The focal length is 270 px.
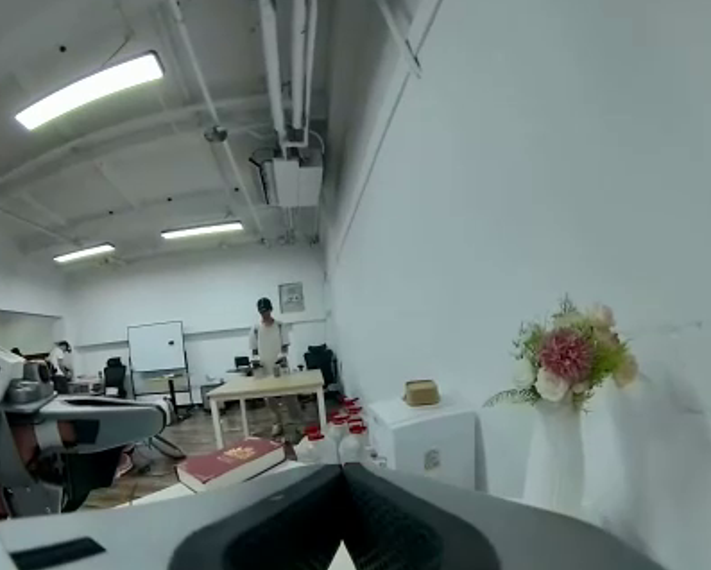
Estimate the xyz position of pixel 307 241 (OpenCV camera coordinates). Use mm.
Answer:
(-1018, -945, 5718)

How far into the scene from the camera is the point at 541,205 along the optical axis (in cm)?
53.7

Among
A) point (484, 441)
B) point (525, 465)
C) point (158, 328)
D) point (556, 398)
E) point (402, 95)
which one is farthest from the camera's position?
point (158, 328)

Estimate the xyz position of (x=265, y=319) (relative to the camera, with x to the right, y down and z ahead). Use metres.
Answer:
(-1.139, 0.427, 3.297)

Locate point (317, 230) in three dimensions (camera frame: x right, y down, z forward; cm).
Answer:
(-74.9, -111.1, 544.0)

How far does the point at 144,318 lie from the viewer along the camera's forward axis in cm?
462.9

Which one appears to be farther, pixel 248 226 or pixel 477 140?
pixel 248 226

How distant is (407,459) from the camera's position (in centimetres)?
69.4

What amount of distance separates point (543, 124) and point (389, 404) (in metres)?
0.916

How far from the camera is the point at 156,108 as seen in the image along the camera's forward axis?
2274 mm

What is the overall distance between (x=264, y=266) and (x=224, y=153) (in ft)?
8.531

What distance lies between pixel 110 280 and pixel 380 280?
608.4 cm

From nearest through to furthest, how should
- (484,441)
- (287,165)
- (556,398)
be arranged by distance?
(556,398) → (484,441) → (287,165)

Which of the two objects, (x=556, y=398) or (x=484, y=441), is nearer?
(x=556, y=398)

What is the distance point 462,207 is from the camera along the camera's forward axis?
0.852 meters

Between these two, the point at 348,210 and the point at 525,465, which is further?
the point at 348,210

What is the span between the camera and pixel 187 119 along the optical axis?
252.1 cm

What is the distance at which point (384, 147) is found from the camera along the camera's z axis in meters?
1.538

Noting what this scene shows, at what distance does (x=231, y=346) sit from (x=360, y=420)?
395.5cm

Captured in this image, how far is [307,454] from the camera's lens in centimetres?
149.3

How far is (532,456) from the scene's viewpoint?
0.320m

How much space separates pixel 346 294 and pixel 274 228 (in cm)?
260.2

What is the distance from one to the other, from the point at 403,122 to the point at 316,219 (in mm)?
3944
